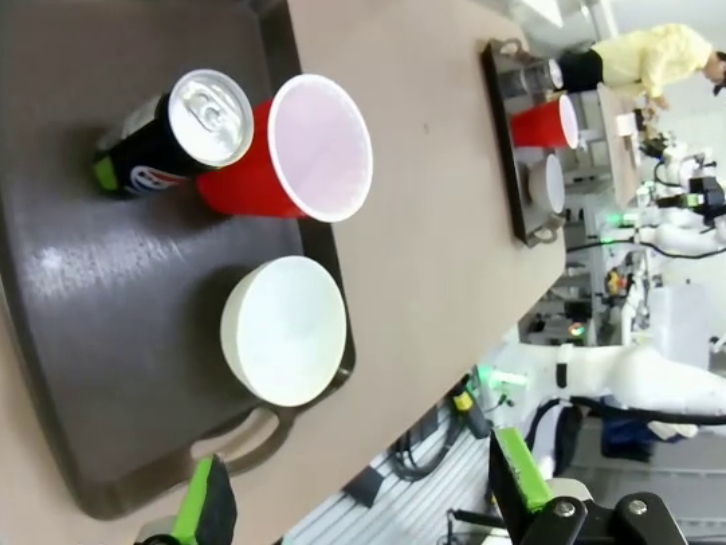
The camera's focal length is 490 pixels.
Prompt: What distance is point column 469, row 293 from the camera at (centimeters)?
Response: 73 centimeters.

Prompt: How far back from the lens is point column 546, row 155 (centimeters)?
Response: 96 centimeters.

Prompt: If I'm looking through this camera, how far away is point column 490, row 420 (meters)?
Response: 1.05 meters.

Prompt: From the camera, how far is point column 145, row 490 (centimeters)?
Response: 30 centimeters.

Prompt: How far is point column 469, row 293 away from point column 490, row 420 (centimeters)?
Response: 46 centimeters.

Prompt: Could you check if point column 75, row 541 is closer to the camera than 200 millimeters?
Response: No.

